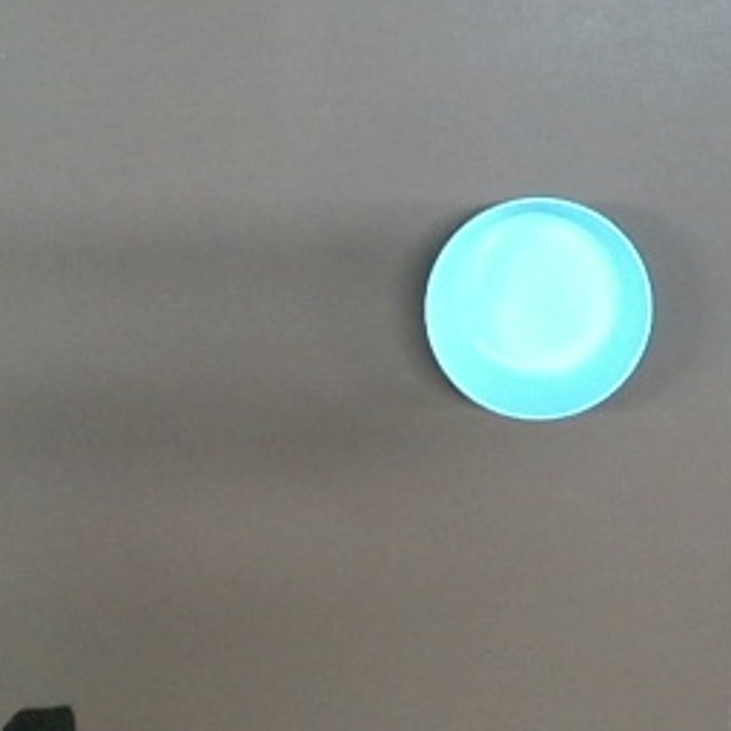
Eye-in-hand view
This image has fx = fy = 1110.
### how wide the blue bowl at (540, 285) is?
123 mm.

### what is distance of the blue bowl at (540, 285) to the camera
614 mm.

